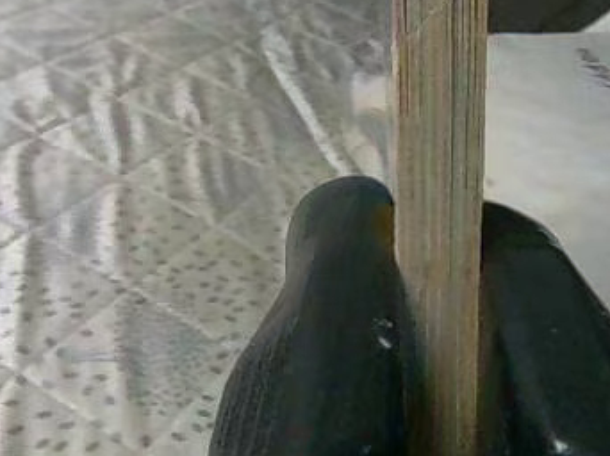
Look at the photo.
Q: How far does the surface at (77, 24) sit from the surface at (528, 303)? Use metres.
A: Roughly 0.866 m.
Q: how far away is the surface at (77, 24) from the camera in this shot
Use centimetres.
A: Roughly 85.1 cm.
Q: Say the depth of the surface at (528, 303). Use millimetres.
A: Roughly 70 mm.
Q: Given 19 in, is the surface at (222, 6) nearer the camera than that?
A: No.
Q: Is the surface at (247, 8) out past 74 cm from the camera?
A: Yes.
